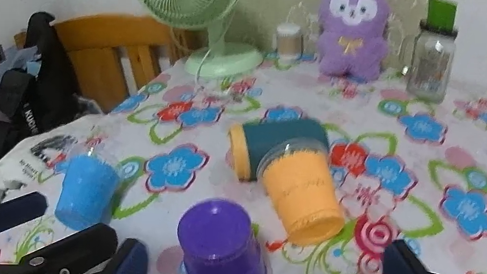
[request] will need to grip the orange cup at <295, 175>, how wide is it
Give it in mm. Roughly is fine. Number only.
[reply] 59
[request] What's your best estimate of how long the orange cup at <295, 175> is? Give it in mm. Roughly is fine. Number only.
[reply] 100
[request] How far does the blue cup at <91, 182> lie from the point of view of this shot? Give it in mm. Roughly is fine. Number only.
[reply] 290
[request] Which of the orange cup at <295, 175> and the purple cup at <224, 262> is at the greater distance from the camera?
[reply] orange cup
